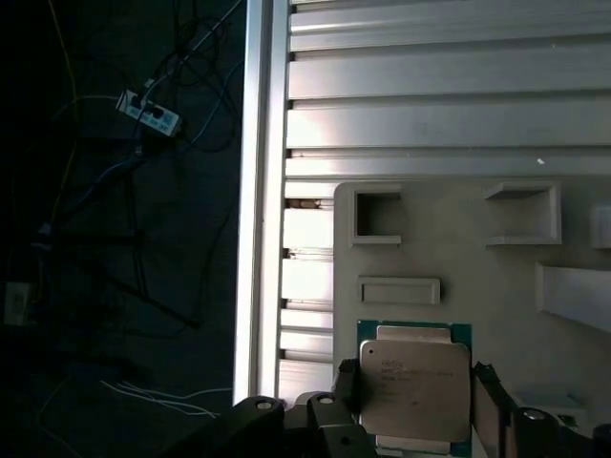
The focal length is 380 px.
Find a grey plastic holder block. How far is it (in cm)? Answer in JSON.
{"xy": [525, 205], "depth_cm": 25.3}
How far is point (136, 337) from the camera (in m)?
1.173
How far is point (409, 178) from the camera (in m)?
0.280
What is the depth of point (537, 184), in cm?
22.7
